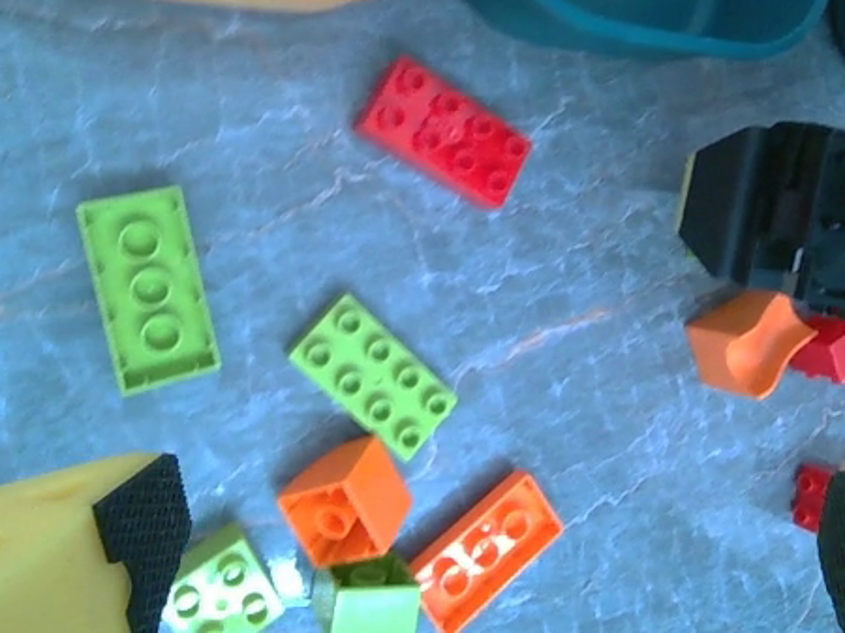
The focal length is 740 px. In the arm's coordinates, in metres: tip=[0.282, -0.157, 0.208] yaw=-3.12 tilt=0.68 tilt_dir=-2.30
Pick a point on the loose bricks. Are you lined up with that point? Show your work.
Loose bricks: at (370, 378)
Going straight down, the gripper lands at: (249, 331)
Gap right in the picture ≈ 0.043 m
Gap up in the picture ≈ -0.020 m
Picture right, in the arm's axes = (cos(yaw), sin(yaw)) = (cos(-3.12), sin(-3.12)) = (-1.000, -0.022)
Picture up, in the arm's axes = (-sin(yaw), cos(yaw)) = (0.022, -1.000)
Move = gap right * picture right + gap up * picture up = 0.043 * (-1.000, -0.022) + (-0.020) * (0.022, -1.000) = (-0.043, 0.019) m
Target = tip + move = (0.282, -0.157) + (-0.043, 0.019) = (0.239, -0.138) m
Distance to move = sqrt((-0.043)^2 + 0.019^2) = 0.047 m
Lined up (within 0.02 m)? 0.047 >= 0.02, so no
